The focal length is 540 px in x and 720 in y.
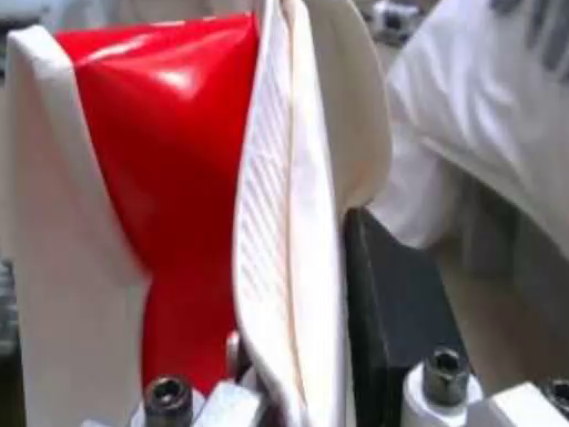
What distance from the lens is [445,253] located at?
1.095 m

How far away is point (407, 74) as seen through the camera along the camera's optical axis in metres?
0.958

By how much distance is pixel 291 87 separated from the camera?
143 millimetres

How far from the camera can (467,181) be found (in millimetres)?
1006

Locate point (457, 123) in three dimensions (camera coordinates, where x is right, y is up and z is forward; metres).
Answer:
(0.282, 0.109, 0.884)

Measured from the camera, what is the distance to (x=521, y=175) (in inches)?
30.82

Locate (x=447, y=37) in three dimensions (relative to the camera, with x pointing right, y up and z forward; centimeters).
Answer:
(26.8, 21.6, 89.4)

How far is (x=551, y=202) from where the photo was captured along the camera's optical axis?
70.8 cm

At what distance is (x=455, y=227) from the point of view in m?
1.073

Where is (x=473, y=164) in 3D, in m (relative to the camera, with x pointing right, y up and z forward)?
(0.308, 0.059, 0.883)

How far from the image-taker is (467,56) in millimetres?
867

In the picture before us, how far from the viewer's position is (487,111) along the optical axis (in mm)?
835
